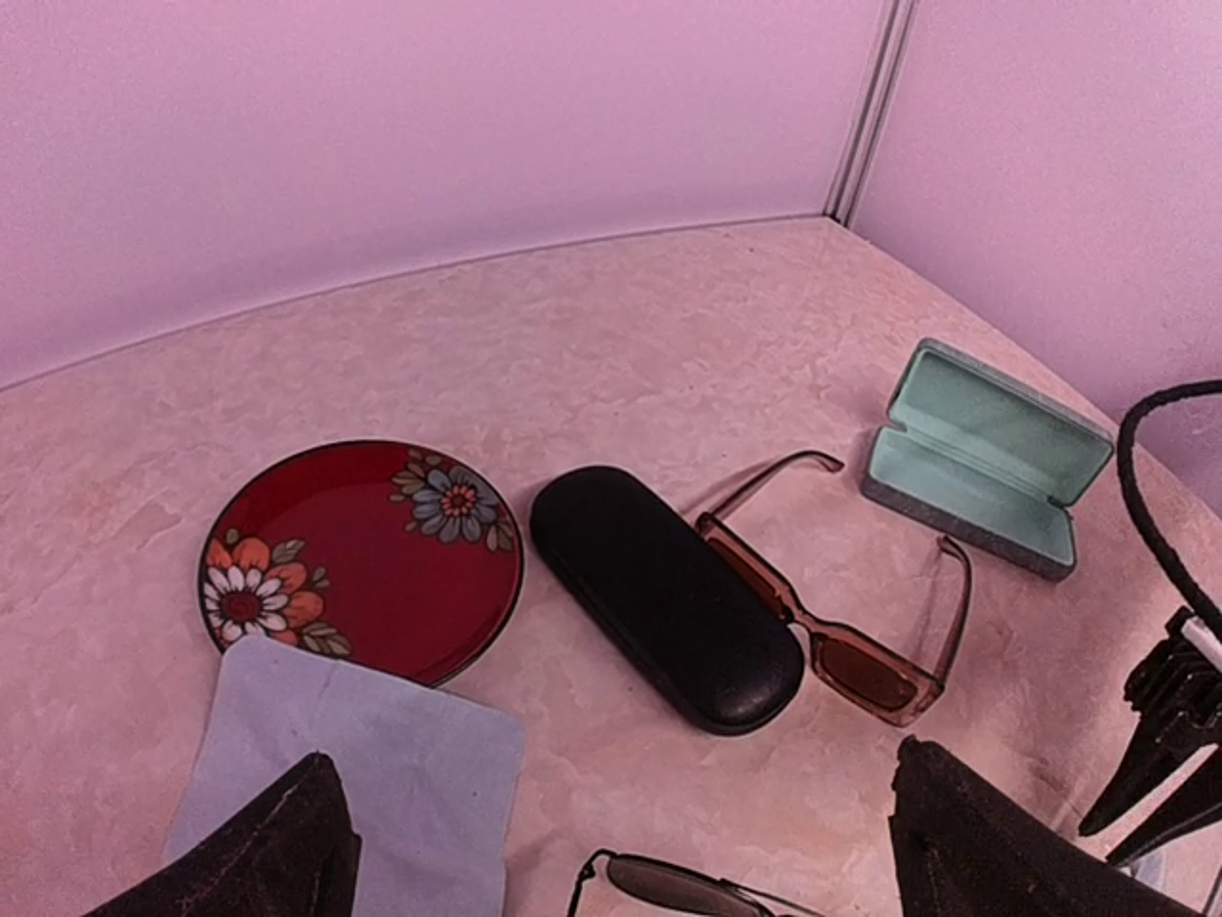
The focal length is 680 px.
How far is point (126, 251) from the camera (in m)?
0.397
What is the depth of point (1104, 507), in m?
0.447
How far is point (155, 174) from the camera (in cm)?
37.7
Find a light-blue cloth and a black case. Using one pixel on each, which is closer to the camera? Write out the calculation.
Light-blue cloth: pixel (426, 759), depth ≈ 25.1 cm
Black case: pixel (646, 577), depth ≈ 30.6 cm
Depths: 25.1 < 30.6
Closer to the camera: light-blue cloth
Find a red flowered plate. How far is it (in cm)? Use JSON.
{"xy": [371, 553], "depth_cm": 31.8}
